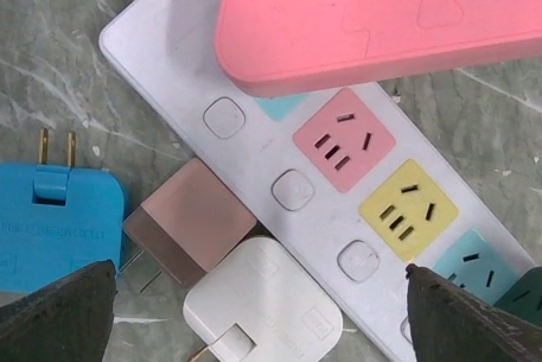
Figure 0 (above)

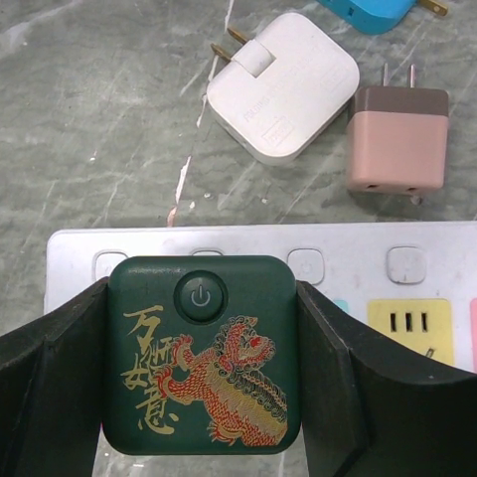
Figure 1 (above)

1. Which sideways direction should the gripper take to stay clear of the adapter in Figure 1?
left
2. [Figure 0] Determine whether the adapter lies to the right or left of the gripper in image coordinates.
left
